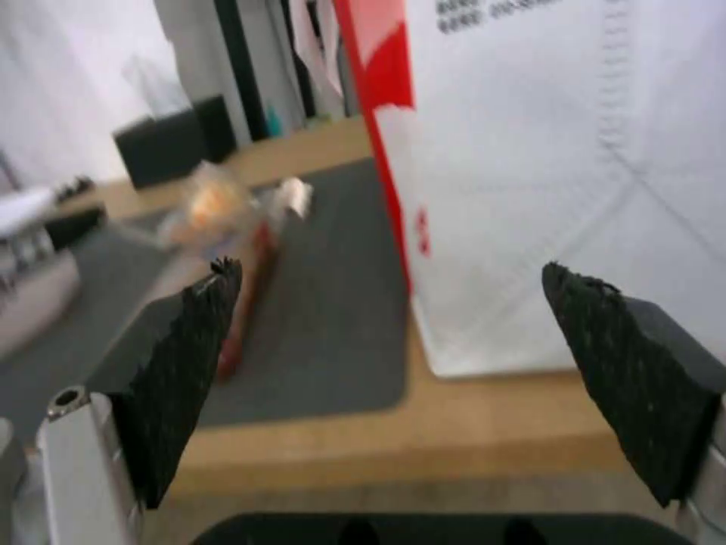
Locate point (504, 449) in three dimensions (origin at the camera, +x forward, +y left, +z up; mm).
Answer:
(217, -83, -79)

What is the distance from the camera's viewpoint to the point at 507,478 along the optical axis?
8.67 inches

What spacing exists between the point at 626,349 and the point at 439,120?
0.423ft

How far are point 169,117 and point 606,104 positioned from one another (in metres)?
0.795

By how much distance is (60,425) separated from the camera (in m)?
0.065

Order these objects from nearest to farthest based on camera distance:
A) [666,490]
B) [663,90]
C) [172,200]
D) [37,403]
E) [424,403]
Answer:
[666,490]
[663,90]
[424,403]
[37,403]
[172,200]

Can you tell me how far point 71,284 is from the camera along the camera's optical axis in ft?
1.512

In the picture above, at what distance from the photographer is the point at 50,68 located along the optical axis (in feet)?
2.715

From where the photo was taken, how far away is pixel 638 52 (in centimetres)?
15.3

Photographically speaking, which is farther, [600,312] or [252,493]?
[252,493]

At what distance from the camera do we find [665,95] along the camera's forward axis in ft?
0.507

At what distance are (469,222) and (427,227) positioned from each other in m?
0.024

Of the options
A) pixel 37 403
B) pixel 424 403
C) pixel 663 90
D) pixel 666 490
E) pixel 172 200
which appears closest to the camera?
pixel 666 490

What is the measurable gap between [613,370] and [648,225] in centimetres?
11.0

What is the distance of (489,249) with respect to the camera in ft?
0.669

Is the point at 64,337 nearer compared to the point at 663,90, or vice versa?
the point at 663,90

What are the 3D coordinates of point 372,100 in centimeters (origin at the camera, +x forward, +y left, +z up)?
(21.6, -0.5, 7.6)

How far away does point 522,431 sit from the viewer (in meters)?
0.214

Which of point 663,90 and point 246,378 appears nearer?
point 663,90

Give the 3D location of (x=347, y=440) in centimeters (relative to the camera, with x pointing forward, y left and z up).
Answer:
(24.2, 1.1, -8.4)

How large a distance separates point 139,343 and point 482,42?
0.555 feet

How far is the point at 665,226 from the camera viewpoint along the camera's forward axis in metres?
0.170

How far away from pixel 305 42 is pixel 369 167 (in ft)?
0.828
